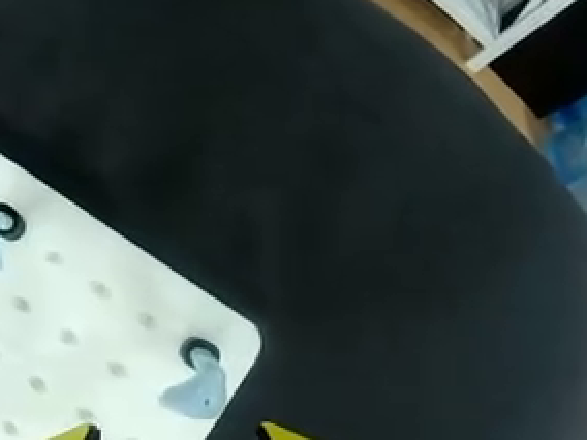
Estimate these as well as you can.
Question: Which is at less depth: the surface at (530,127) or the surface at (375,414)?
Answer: the surface at (375,414)

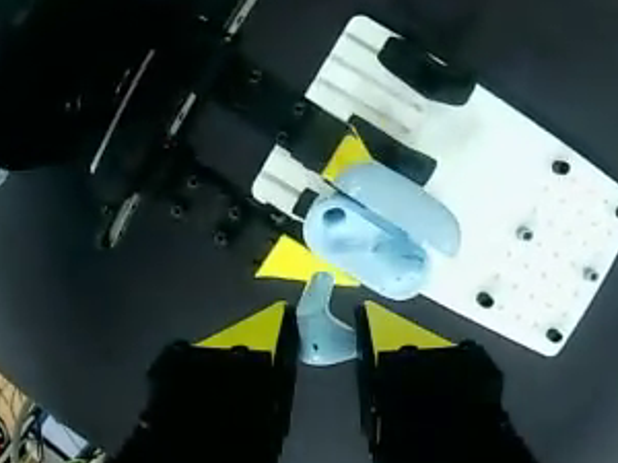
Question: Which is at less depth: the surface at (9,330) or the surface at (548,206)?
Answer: the surface at (548,206)

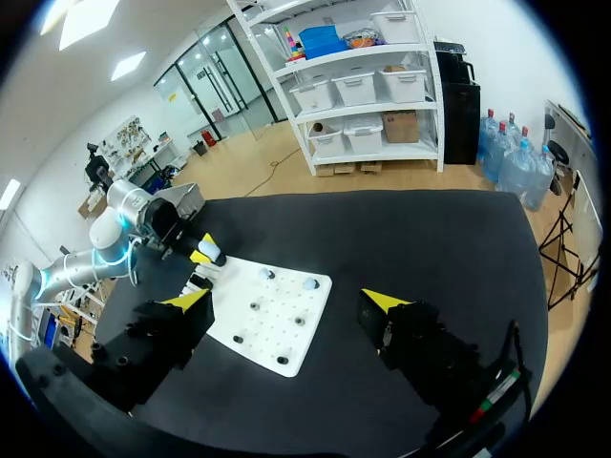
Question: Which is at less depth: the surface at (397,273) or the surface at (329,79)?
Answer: the surface at (397,273)

